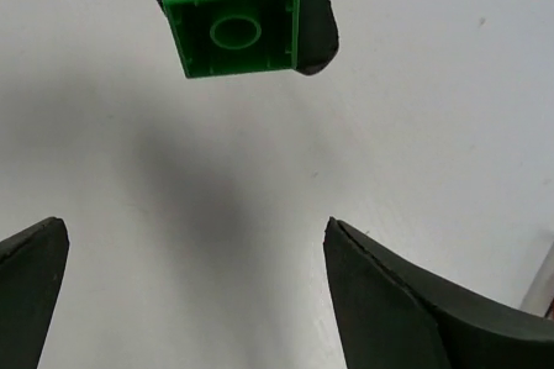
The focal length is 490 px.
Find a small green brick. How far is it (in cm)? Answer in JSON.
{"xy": [232, 16], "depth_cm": 11.6}
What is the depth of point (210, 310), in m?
0.34
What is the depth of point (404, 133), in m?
0.37
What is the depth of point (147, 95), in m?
0.44
